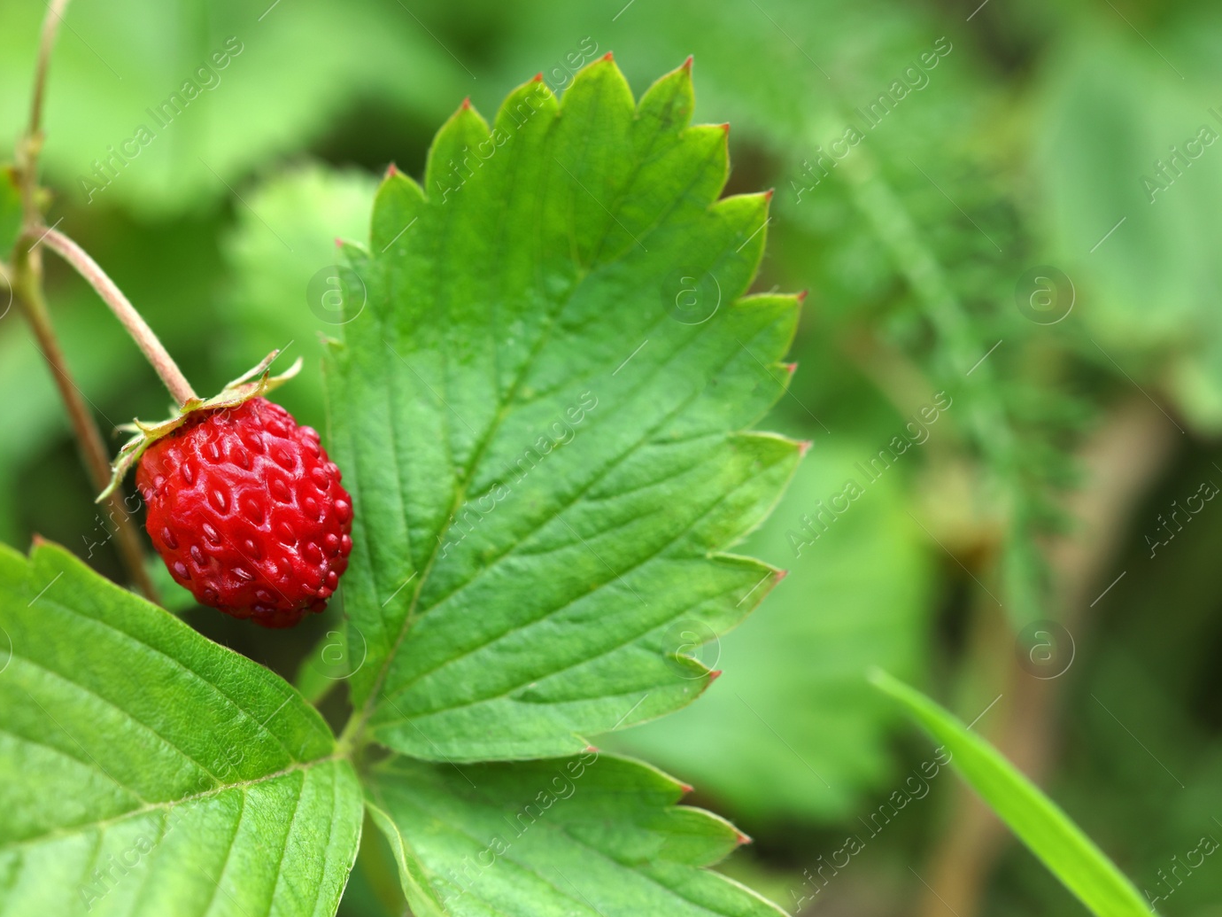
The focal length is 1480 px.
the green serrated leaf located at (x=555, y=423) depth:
0.09 metres
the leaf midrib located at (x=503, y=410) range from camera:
0.09 metres
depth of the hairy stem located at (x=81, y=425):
0.10 metres
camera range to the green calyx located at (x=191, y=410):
0.08 metres
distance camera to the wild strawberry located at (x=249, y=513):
0.08 metres
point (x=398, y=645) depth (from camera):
0.09 metres
